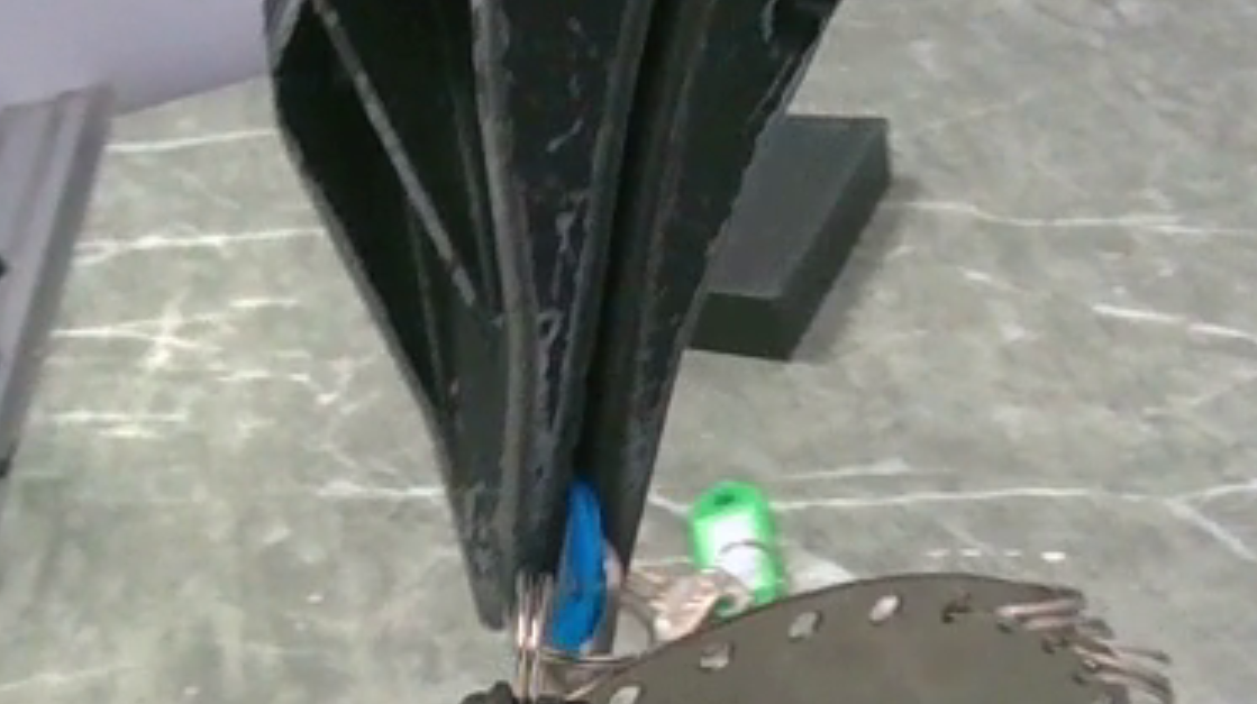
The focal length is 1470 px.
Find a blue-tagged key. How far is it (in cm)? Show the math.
Location: (581, 574)
Edges: (575, 655), (581, 480)
Size in pixels = √((581 − 575)² + (655 − 480)²) = 175 px
True size ≈ 2.2 cm
Distance from the camera = focal length × true size / size in pixels = 1470 × 2.2 / 175 = 18.5 cm
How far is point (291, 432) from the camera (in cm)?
49.5
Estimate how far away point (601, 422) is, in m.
0.17
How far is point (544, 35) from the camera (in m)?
0.14
